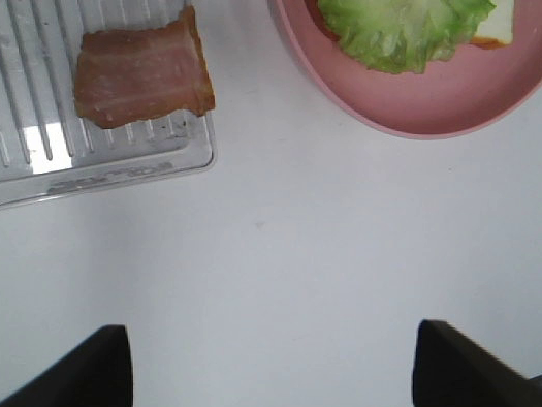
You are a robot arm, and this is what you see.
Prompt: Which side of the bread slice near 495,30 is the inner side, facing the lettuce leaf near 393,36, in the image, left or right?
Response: Left

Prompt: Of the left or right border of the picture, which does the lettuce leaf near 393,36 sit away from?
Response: Left

